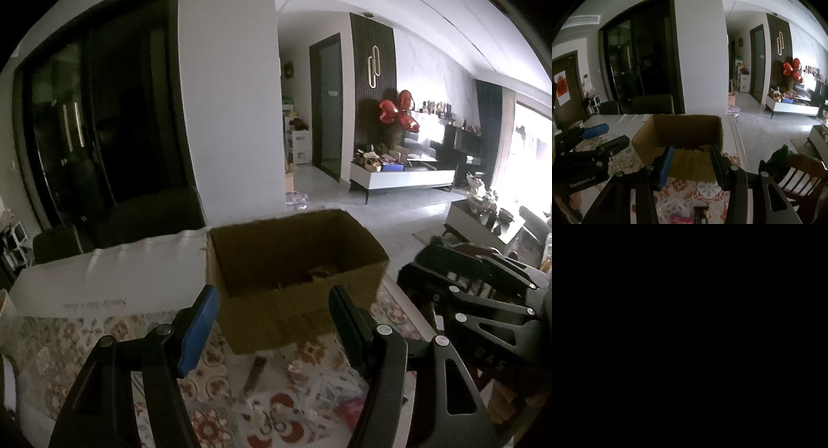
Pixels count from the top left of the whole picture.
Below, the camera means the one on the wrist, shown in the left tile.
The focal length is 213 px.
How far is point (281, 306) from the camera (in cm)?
23.7
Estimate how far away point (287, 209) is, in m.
1.75
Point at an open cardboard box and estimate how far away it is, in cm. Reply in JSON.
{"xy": [303, 310], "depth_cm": 25.3}
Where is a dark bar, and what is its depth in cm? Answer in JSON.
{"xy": [255, 374], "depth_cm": 26.1}
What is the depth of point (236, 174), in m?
1.33
